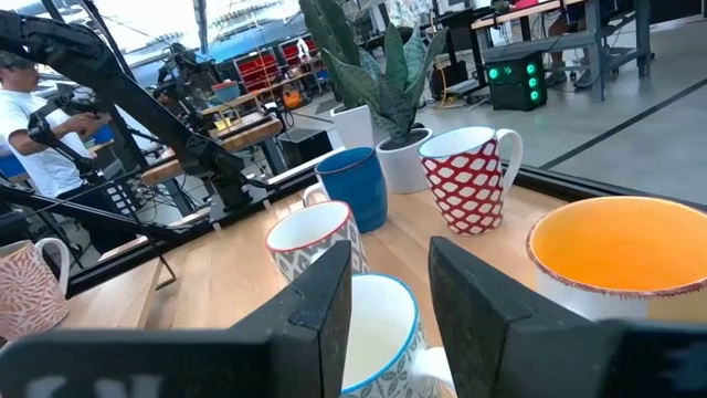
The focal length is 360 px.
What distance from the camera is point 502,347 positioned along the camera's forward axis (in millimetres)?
63

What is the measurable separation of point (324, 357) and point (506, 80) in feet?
12.427

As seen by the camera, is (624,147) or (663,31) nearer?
(624,147)

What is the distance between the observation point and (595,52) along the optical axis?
8.955ft

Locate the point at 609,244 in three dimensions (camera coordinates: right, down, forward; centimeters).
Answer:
(15.5, 2.8, 21.6)

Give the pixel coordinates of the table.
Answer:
(249,135)

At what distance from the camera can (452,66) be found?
448.6 cm

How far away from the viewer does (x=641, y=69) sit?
118.64 inches

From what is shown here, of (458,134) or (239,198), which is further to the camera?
(239,198)

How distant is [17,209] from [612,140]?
2732 mm

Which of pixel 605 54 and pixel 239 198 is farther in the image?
pixel 605 54

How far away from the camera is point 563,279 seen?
0.571ft

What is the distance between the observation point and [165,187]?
2.004 m

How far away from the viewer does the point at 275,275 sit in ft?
1.571

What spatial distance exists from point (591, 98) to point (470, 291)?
140.83 inches

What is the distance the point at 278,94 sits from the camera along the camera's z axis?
4.593 m

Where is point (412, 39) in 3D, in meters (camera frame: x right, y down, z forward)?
(0.091, -0.236, 0.535)

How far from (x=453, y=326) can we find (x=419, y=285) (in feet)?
0.938
